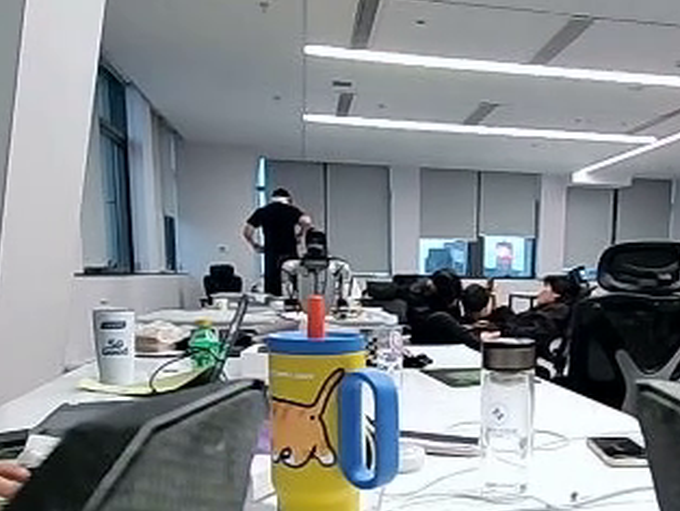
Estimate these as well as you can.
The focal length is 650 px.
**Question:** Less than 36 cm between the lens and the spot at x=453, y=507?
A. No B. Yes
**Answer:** A

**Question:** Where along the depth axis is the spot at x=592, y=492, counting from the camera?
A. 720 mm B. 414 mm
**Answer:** A

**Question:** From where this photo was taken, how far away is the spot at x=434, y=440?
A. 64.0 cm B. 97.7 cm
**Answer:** B

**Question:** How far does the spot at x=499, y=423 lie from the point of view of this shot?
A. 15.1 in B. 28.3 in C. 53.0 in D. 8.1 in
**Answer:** B

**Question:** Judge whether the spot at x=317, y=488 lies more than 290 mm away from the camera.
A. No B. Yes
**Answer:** B

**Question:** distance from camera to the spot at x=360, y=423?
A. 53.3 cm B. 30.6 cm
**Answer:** A

